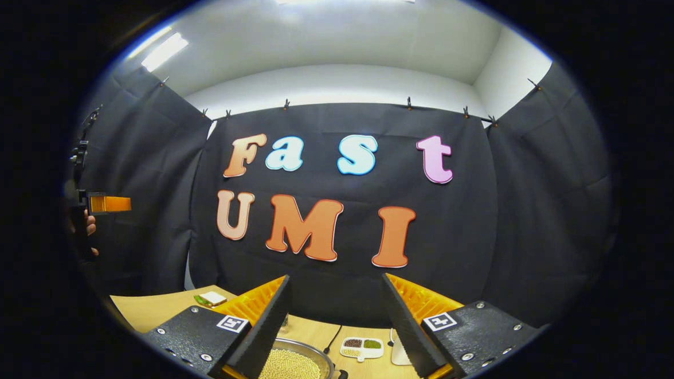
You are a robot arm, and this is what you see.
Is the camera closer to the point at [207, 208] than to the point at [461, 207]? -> No
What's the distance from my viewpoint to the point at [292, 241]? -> 0.674 meters
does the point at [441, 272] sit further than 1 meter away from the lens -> No
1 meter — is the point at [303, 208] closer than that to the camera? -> Yes
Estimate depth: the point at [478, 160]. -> 0.625 meters
